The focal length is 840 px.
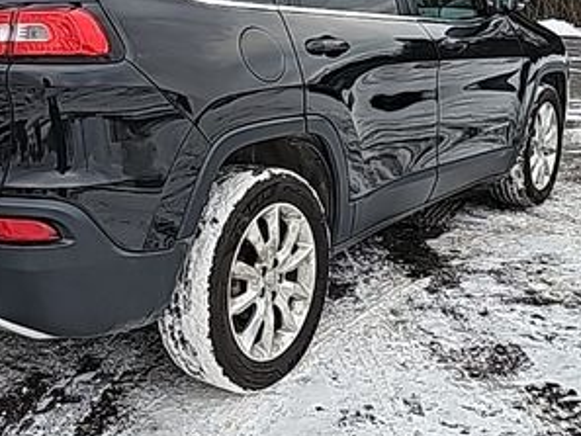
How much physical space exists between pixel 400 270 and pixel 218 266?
1.61 m

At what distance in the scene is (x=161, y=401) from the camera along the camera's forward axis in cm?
279

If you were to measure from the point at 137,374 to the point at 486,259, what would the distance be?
1957mm

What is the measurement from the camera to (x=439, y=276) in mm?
3945

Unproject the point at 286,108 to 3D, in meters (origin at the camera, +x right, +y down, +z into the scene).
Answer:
(-0.01, -0.36, 2.77)

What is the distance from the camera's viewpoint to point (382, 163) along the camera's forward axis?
11.0 ft

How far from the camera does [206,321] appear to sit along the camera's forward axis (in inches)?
102

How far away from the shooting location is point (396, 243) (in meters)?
4.45

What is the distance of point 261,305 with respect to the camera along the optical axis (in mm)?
2861

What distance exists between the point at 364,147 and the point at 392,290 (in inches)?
32.0

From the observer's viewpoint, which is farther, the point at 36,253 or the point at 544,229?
the point at 544,229

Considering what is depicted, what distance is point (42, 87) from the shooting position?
2145 mm

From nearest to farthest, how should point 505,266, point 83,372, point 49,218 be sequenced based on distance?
1. point 49,218
2. point 83,372
3. point 505,266

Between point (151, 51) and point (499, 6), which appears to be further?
point (499, 6)

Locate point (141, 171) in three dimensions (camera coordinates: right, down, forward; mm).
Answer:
(-415, -131, 2322)

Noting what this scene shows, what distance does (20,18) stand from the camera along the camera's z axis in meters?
2.16

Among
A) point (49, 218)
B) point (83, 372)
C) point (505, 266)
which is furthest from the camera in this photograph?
point (505, 266)

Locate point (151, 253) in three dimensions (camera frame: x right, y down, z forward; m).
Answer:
(-0.40, 0.10, 2.40)

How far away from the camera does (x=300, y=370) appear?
9.87 feet

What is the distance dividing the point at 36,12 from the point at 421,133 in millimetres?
1901

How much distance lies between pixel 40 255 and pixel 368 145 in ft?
4.86

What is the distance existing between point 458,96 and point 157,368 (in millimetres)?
1878
